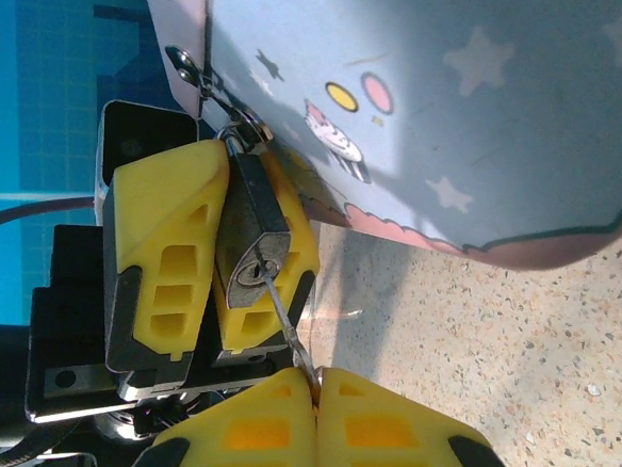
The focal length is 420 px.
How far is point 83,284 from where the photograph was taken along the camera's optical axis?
15.1 centimetres

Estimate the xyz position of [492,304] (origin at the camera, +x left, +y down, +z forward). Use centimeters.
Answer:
(-8.4, 3.3, 19.2)

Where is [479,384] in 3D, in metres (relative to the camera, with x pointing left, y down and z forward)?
(-0.082, 0.073, 0.200)

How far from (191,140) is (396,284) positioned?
167 millimetres

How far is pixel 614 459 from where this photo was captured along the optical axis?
13.4cm

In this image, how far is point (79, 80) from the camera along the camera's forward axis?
651mm

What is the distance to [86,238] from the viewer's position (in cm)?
15.8

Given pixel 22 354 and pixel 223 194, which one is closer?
pixel 223 194

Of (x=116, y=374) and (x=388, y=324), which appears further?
(x=388, y=324)

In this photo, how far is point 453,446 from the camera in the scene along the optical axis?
6.1 cm

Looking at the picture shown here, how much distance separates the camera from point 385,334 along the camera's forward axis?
30.5 centimetres

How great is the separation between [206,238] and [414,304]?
186mm

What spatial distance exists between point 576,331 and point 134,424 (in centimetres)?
18.1

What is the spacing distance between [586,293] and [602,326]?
1.2 cm

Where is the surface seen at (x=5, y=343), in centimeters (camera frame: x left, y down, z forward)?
(14.2, 5.1, 19.2)

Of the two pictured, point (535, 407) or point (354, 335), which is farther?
point (354, 335)

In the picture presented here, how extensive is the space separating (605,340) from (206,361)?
0.446 ft

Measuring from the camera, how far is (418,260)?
0.259 meters

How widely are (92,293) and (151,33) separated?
0.654 m

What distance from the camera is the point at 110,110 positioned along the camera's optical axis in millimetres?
182

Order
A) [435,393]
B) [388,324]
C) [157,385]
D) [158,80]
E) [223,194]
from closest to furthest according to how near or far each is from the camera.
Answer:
[223,194]
[157,385]
[435,393]
[388,324]
[158,80]

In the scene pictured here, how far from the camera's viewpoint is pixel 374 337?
0.325 metres

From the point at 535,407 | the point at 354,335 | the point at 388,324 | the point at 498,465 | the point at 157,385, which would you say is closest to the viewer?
the point at 498,465
